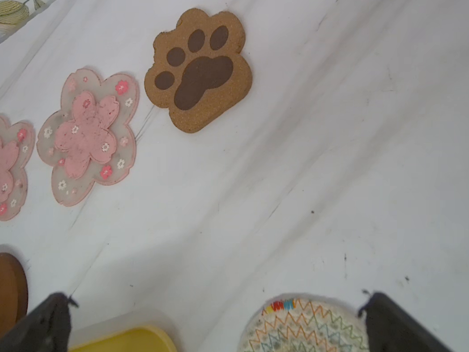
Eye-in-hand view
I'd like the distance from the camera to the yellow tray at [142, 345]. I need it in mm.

250

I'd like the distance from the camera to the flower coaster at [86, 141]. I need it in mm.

346

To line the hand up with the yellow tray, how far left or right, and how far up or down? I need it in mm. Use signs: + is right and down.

(-56, 168)

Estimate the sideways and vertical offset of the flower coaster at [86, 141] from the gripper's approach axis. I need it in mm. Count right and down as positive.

(-142, 70)

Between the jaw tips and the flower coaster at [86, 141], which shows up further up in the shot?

the flower coaster at [86, 141]

